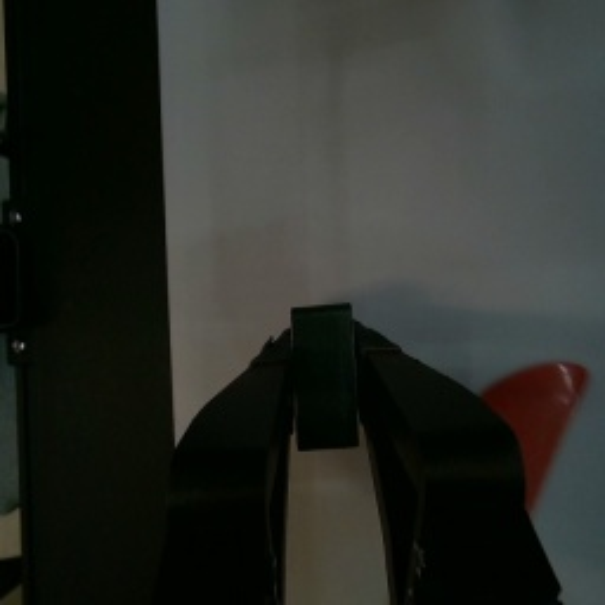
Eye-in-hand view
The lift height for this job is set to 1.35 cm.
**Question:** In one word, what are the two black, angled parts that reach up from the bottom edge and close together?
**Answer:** gripper

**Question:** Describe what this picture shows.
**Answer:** In a dimly lit view, a black gripper holds a dark green block over a pale surface, with a shiny red object at the right and a black panel or edge along the left.

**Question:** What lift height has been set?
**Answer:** 1.35 cm

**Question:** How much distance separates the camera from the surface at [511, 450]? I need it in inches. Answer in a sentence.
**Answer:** The depth of the surface at [511, 450] is 2.8 inches.

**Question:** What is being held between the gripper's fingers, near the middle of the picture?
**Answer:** a dark green block

